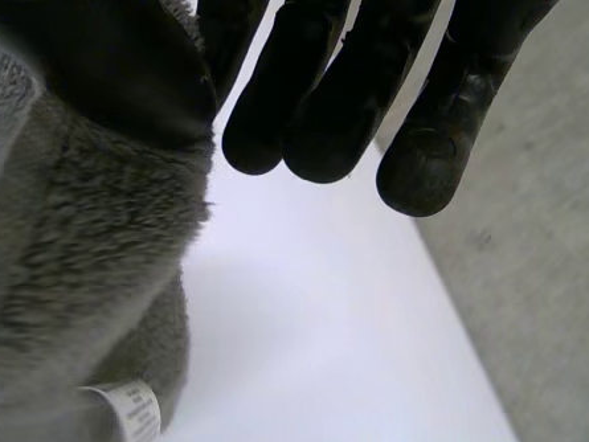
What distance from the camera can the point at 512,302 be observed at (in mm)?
645

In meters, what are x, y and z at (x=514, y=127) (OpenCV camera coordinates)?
(0.260, -0.111, 0.639)

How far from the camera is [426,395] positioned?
1.882ft

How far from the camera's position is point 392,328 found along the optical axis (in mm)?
581

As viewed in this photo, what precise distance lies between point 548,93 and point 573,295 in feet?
0.756

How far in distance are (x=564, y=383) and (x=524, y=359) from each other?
4.6 cm

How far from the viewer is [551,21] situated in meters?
0.610

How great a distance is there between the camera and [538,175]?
62.4cm

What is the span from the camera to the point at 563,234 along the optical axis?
61.0cm

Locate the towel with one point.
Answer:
[61, 289]

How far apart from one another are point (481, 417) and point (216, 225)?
391 mm

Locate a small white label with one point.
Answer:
(129, 413)

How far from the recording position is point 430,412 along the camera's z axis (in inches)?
22.37

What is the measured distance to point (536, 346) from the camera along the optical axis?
24.86 inches

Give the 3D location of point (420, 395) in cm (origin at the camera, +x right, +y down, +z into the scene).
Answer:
(13.3, 18.5, 56.7)

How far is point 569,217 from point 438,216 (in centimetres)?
15.2
